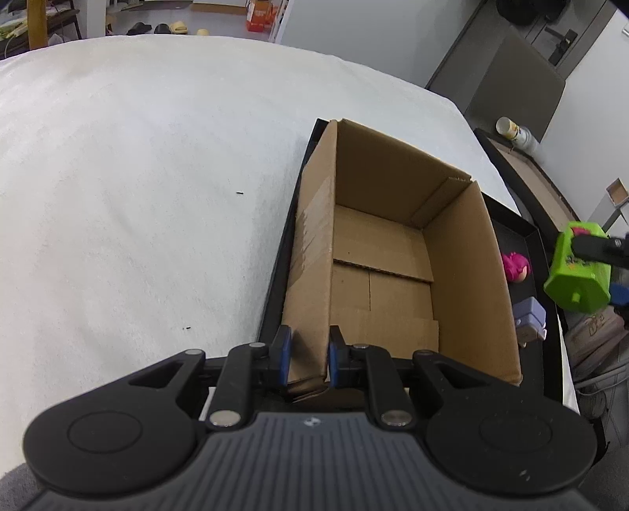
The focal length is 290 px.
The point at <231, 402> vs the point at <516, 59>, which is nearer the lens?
The point at <231, 402>
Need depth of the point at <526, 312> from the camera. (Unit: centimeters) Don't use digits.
Thirty centimetres
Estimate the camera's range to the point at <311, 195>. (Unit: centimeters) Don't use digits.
Twenty centimetres
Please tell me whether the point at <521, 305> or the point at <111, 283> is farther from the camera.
The point at <521, 305>
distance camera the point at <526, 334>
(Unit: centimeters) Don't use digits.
Thirty centimetres
